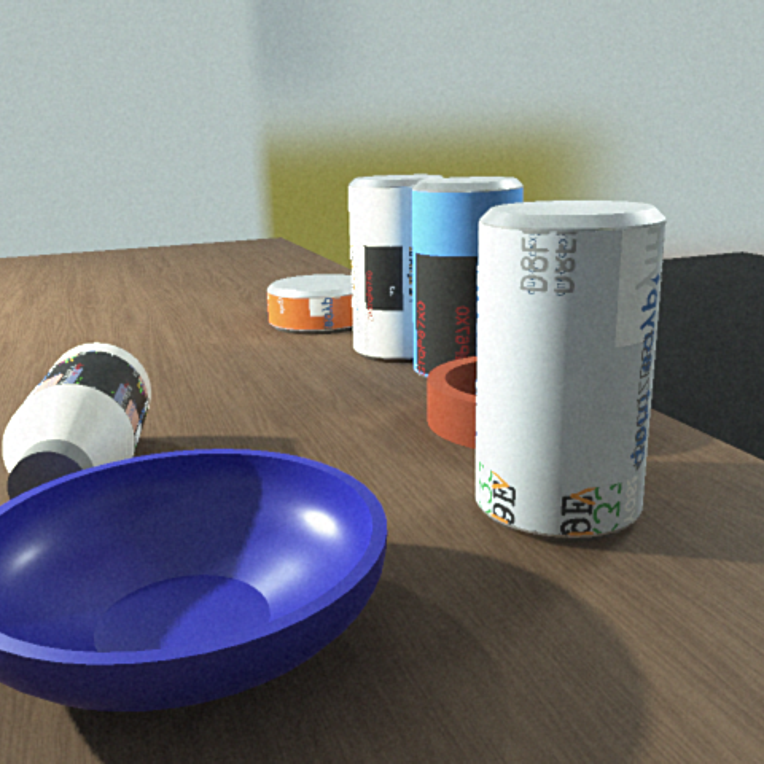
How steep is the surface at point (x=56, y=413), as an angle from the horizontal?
approximately 29°
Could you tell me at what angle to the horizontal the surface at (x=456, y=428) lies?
approximately 90°
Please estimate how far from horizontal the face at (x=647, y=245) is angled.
approximately 90°
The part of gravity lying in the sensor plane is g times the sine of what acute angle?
approximately 73°
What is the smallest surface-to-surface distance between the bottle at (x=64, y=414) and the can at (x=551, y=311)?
approximately 14.6 cm
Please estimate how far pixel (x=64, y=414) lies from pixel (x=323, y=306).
approximately 32.4 cm
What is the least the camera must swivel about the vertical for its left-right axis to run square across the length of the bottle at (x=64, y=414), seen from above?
approximately 10°
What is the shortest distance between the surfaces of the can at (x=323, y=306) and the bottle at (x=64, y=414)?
approximately 22.3 cm
